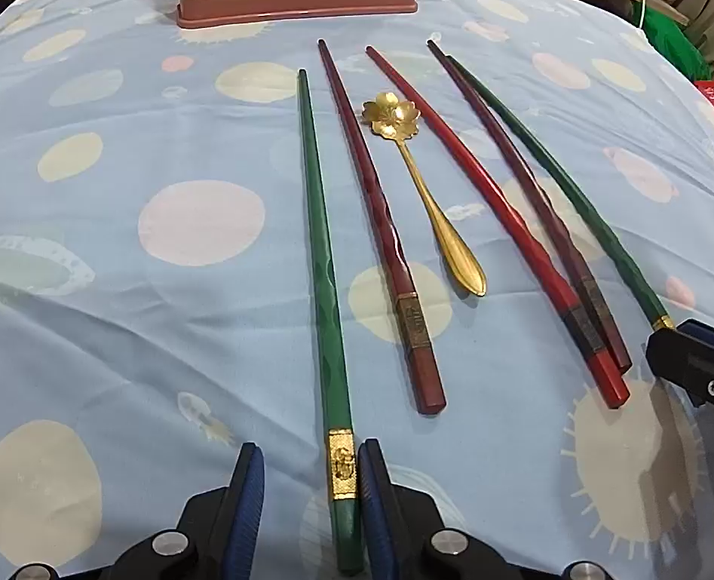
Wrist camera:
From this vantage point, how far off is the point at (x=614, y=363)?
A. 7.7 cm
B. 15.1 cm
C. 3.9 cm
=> B. 15.1 cm
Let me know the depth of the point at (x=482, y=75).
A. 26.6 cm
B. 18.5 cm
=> A. 26.6 cm
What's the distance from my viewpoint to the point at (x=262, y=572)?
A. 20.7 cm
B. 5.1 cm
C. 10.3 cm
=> C. 10.3 cm
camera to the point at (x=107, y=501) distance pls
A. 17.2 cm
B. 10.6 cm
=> B. 10.6 cm
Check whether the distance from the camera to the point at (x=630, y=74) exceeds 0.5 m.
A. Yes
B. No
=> B. No
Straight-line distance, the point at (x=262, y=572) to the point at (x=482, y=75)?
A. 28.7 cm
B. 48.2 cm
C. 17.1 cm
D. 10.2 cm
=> A. 28.7 cm
